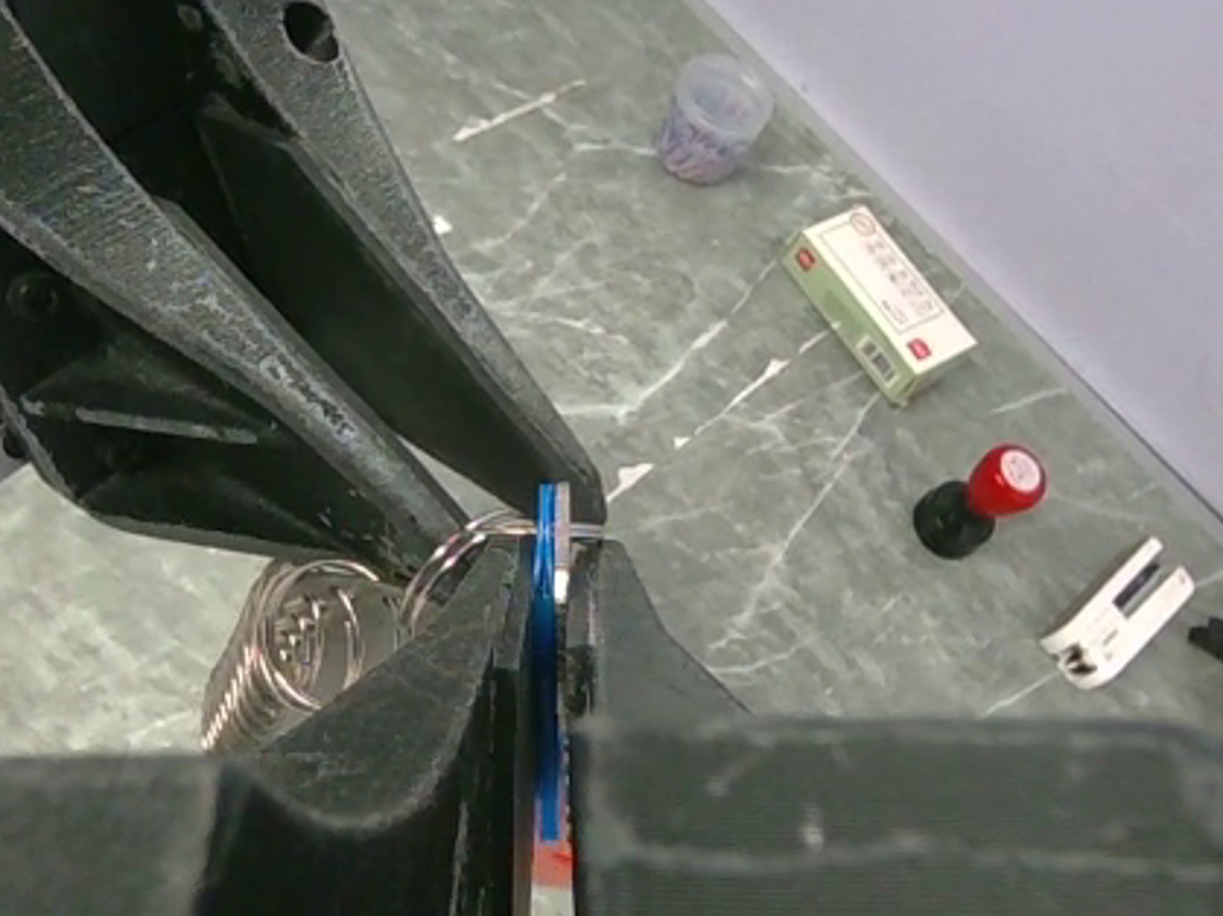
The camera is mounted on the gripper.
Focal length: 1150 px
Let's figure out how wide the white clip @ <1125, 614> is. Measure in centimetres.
4.0 centimetres wide.
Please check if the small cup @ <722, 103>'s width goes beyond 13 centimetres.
no
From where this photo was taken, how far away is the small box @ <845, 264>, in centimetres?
The depth is 67.2 centimetres.
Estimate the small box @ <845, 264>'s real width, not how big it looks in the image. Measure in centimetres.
About 6.0 centimetres, judging by the image.
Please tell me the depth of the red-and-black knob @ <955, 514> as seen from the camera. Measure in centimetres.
Maybe 62.5 centimetres.
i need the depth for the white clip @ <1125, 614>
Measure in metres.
Close to 0.625 metres.
